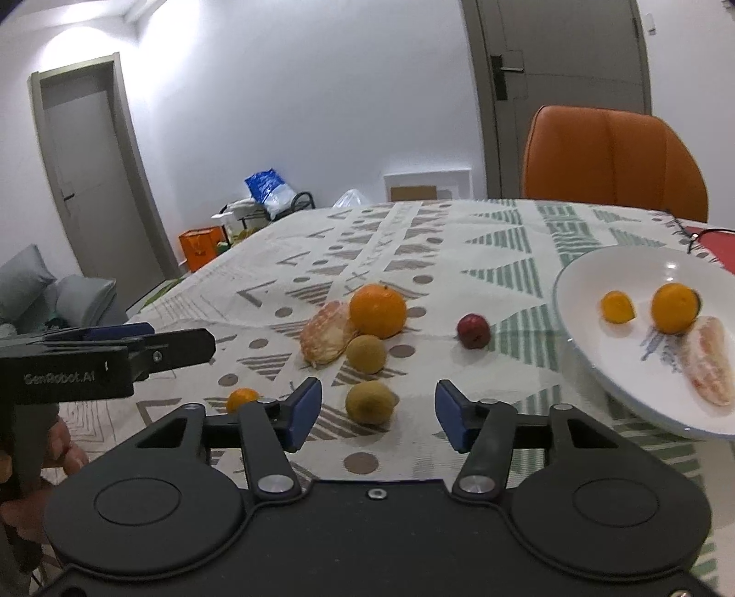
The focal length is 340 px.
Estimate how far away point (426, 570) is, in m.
0.04
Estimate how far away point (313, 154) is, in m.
1.79
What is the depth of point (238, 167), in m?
1.99
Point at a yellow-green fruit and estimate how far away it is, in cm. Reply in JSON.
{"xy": [370, 402], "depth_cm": 18.1}
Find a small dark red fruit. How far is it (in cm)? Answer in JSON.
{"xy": [473, 331], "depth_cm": 22.2}
